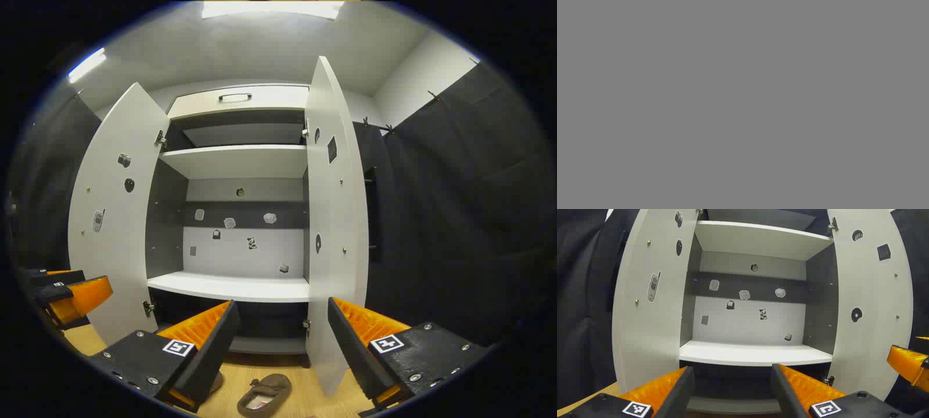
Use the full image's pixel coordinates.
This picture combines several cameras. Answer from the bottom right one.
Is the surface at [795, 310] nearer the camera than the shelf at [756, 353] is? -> No
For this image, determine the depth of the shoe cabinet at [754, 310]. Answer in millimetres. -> 801 mm
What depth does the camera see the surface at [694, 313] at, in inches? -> 30.6 in
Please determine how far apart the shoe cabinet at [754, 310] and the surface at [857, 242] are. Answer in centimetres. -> 56.9 cm
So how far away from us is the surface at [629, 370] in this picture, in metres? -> 0.199 m
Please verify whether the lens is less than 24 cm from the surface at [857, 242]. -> No
